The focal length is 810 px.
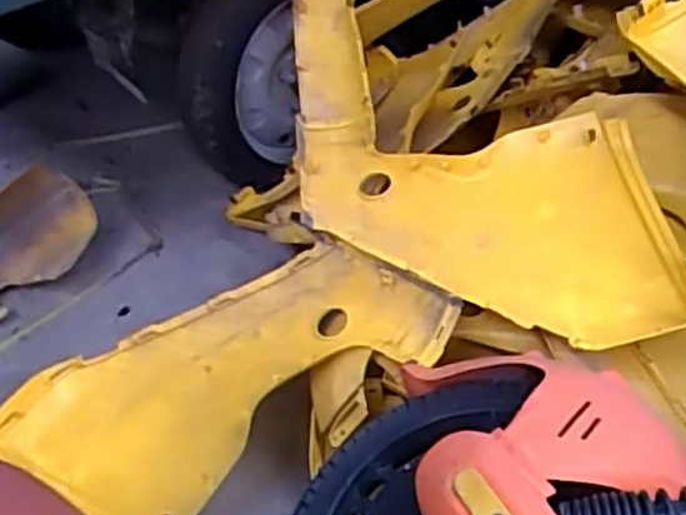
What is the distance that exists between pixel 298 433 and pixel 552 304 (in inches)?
14.32

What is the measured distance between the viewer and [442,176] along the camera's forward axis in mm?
1088

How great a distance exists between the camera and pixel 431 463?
0.736m

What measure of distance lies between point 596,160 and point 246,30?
0.646 metres

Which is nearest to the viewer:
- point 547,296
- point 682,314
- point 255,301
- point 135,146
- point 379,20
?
point 682,314

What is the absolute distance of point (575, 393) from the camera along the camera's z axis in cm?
78.9

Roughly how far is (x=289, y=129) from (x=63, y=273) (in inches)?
18.00

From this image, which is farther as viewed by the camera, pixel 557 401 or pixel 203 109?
pixel 203 109

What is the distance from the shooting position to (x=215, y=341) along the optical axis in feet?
3.658

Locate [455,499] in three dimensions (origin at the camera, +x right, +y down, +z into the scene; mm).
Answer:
(99, 210, 691)

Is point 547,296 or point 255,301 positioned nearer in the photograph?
point 547,296

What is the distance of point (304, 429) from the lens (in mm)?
1054

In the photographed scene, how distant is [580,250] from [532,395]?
0.934ft

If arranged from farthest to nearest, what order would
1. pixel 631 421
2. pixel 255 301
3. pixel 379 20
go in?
pixel 379 20 → pixel 255 301 → pixel 631 421

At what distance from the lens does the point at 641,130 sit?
106.8cm

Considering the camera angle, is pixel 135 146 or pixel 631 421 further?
pixel 135 146

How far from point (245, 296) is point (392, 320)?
0.219 meters

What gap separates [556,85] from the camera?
130.6 cm

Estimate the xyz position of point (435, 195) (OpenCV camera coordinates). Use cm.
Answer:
(12.8, -8.3, 108.6)

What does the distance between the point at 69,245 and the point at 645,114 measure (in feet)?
3.035

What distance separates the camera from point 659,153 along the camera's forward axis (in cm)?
106.0

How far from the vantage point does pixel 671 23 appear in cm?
104.5

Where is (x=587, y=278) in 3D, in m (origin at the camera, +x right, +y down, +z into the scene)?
(0.308, 0.026, 0.979)
